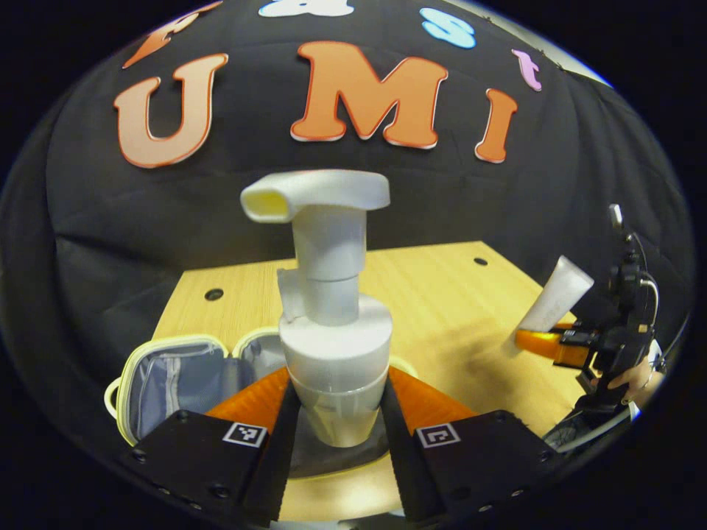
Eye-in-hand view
nearer item, point x=272, y=117 vs point x=458, y=242: Point x=272, y=117.
point x=376, y=368 depth from viewpoint: 9.2 centimeters.
depth to point x=199, y=155: 39.5 centimeters.
spatial distance point x=419, y=232 to point x=458, y=242: 18.3 centimeters.
point x=419, y=232 camera distance: 74.4 centimeters.
point x=453, y=430 distance from lens: 6.2 centimeters.
point x=376, y=368 to point x=272, y=117 straight line: 53.1 centimeters.
point x=465, y=173 distance from lens: 60.8 centimeters.
